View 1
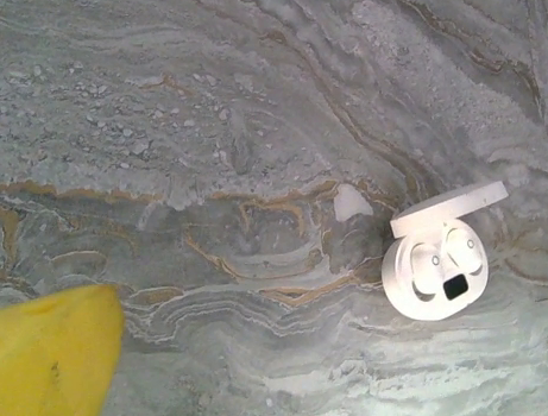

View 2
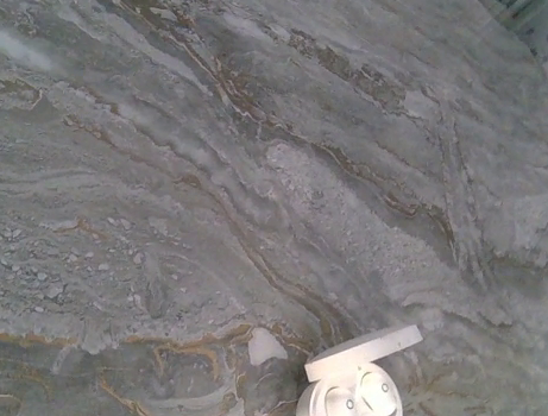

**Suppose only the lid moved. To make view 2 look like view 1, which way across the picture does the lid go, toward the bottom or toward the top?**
toward the top

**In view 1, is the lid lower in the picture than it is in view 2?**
no

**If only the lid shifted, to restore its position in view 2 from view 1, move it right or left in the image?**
left

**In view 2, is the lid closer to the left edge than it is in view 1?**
yes

